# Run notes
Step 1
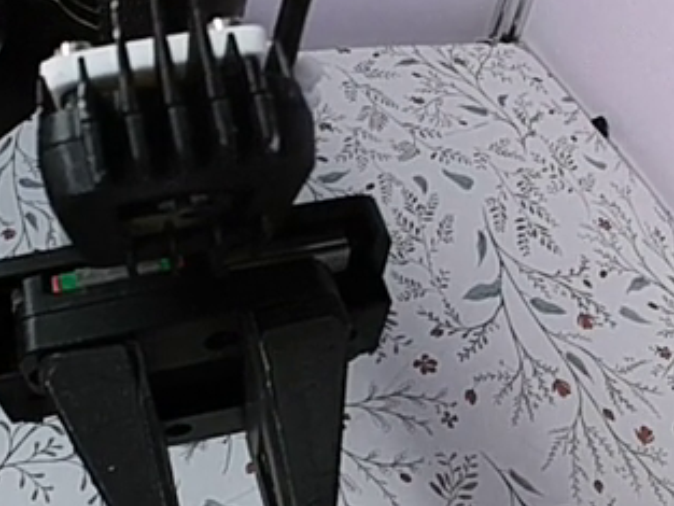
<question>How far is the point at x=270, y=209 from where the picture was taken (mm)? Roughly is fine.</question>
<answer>~110mm</answer>
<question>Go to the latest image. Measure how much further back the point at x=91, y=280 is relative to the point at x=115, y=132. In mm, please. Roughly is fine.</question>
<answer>~67mm</answer>
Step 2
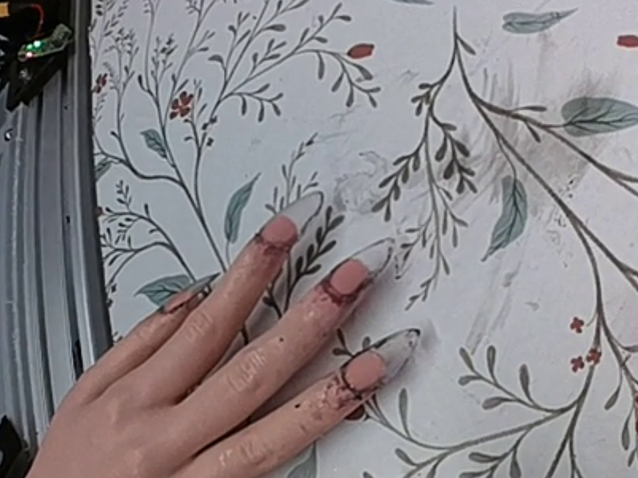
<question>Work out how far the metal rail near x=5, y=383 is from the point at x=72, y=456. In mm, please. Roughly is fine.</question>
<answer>~128mm</answer>
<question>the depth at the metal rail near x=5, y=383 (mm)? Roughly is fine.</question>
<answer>~266mm</answer>
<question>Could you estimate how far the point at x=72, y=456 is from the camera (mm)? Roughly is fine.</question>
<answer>~173mm</answer>
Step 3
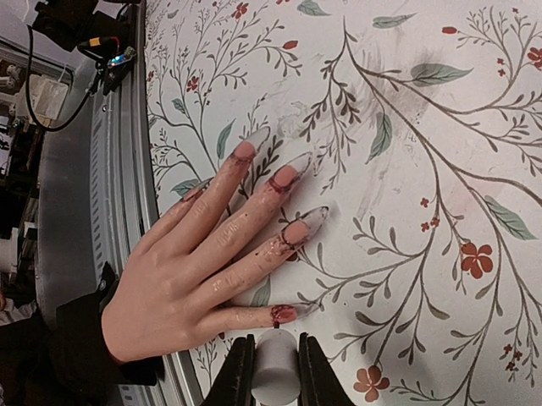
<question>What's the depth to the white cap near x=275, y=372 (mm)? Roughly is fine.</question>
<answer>~72mm</answer>
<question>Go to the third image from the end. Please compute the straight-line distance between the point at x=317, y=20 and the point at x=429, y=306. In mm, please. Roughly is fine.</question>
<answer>~419mm</answer>
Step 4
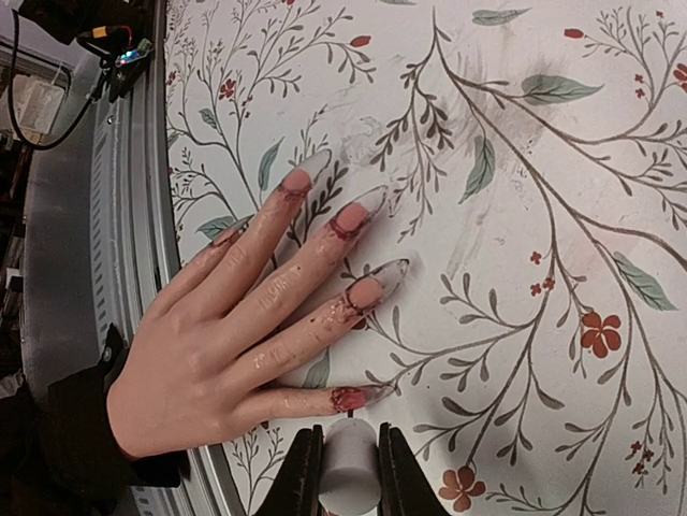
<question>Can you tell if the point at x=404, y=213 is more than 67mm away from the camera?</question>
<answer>yes</answer>
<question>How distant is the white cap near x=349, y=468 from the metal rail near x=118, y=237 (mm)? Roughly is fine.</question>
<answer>~264mm</answer>
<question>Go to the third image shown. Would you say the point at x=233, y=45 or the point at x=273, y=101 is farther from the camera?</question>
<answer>the point at x=233, y=45</answer>
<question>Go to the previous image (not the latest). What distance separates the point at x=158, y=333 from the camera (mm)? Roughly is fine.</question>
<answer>~157mm</answer>
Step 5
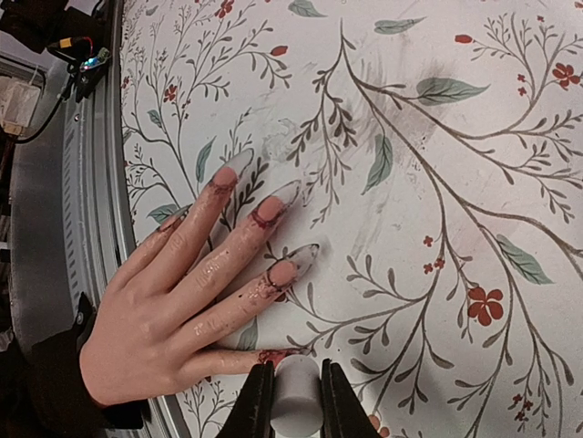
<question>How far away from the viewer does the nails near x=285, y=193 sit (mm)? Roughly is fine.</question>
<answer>~135mm</answer>
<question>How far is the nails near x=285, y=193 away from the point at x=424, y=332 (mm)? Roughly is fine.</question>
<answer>~82mm</answer>
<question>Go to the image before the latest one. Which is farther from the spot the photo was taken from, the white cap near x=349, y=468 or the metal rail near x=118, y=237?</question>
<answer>the metal rail</answer>
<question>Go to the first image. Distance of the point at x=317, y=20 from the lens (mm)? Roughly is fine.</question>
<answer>~818mm</answer>
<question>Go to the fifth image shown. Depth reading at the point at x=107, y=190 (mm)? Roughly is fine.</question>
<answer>~236mm</answer>
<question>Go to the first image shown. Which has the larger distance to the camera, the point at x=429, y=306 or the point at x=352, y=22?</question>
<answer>the point at x=352, y=22</answer>
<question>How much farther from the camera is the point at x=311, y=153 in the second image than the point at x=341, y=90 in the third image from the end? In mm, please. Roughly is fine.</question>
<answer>55mm</answer>
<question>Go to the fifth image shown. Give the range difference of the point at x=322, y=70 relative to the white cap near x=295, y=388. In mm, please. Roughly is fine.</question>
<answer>~68mm</answer>
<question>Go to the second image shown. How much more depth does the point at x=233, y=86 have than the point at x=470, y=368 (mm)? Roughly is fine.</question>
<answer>~91mm</answer>
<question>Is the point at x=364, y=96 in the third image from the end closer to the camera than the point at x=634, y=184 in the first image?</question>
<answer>yes</answer>
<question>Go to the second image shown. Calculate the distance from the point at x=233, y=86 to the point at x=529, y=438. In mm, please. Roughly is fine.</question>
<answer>~187mm</answer>
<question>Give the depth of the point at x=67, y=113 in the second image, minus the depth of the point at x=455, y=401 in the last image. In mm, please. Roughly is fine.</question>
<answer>222mm</answer>
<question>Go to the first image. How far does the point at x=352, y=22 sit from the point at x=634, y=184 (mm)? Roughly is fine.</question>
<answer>~368mm</answer>
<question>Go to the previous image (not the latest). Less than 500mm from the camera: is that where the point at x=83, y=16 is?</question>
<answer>yes</answer>
